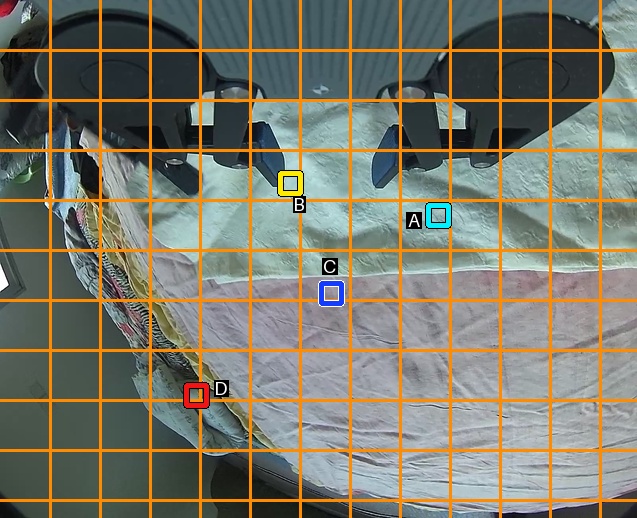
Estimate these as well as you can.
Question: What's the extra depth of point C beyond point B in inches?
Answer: 1.5

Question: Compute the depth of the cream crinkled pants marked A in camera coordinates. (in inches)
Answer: 6.4

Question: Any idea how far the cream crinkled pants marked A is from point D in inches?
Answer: 30.1

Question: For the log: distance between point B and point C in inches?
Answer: 3.8

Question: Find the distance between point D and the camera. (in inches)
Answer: 26.6

